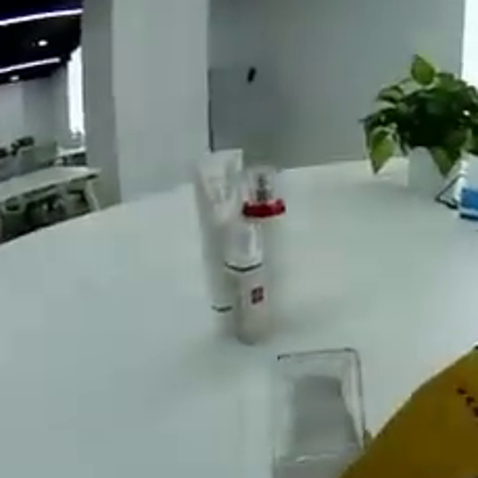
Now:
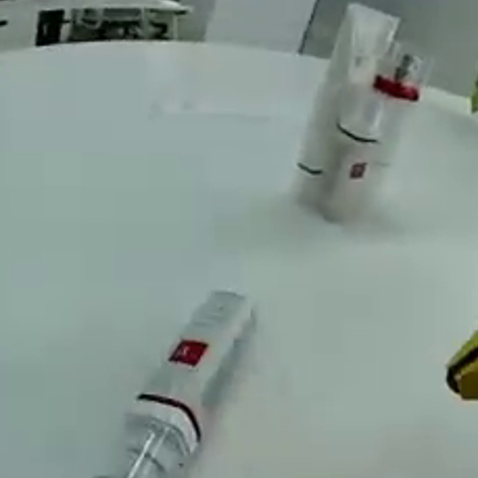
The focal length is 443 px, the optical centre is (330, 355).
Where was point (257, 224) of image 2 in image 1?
[192, 371]
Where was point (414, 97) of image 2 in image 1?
[281, 210]
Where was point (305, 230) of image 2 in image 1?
[232, 359]
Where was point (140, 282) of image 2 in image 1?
[109, 454]
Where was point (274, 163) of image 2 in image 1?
[192, 306]
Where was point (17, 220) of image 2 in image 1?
[1, 430]
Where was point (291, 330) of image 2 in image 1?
[237, 453]
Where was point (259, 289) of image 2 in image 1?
[204, 427]
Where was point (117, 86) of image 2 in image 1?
[49, 280]
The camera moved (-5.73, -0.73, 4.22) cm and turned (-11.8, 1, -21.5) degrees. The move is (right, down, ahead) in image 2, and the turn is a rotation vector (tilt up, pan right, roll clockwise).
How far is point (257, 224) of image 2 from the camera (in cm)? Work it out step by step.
Same point in image 1: (192, 371)
Lens distortion: too large to triangulate
Estimated depth ≈ 33.5 cm
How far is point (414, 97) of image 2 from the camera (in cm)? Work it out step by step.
Same point in image 1: (281, 210)
Lens distortion: too large to triangulate
Estimated depth ≈ 33.5 cm
